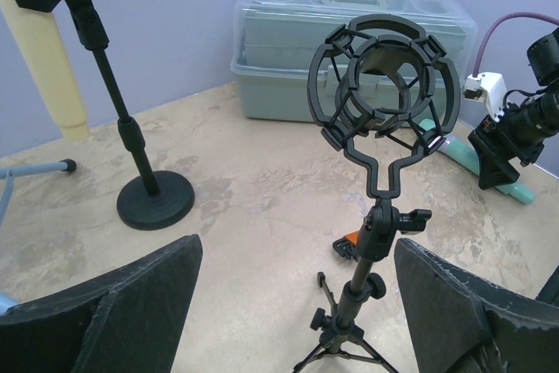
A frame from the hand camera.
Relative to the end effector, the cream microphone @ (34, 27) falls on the left.
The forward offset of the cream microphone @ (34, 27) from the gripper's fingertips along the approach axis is 8 inches.
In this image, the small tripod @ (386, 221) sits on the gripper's right.
